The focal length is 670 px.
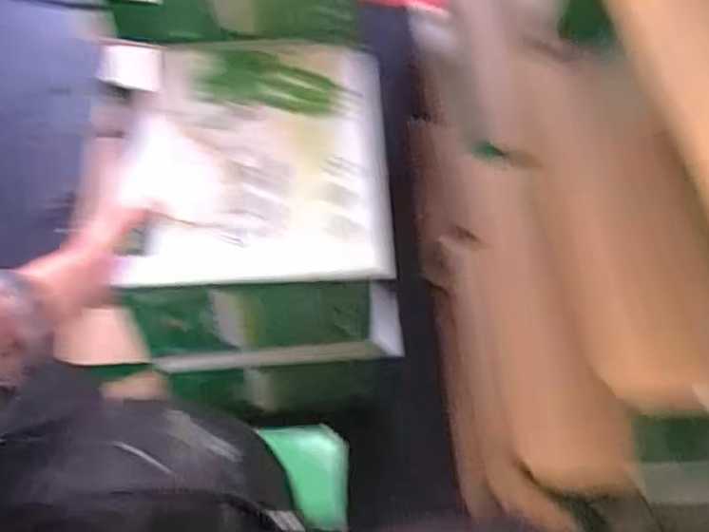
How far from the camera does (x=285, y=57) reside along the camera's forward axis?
0.83 metres

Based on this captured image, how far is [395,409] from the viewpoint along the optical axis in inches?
34.41

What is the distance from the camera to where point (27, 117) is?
1.17m

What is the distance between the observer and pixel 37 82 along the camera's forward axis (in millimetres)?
1205

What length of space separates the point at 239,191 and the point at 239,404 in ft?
0.80

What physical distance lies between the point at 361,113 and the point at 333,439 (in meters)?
0.42

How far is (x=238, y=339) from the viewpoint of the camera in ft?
2.39

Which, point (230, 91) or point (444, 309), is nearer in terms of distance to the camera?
point (230, 91)

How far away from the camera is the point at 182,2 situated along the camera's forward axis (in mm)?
806

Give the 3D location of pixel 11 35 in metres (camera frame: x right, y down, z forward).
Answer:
(-0.662, -0.445, 1.297)

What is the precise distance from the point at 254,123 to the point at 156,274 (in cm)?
21.8

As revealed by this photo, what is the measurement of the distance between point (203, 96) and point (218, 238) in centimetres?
22.1

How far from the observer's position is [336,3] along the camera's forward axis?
802 mm

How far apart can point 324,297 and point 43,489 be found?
0.30 metres

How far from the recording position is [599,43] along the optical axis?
65.1 cm

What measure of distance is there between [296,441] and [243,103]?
0.41 m

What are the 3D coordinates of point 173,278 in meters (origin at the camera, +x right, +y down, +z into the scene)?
(-0.173, 0.012, 0.640)

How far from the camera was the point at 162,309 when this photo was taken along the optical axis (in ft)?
2.23

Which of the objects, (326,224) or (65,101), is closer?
(326,224)

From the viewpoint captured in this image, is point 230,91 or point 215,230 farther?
point 230,91

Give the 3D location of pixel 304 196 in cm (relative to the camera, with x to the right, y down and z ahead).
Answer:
(-5.2, -7.3, 70.0)

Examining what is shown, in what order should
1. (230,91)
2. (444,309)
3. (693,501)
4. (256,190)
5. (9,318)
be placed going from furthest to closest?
(444,309) > (230,91) > (256,190) > (693,501) > (9,318)

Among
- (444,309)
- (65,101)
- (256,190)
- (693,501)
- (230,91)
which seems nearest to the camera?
(693,501)
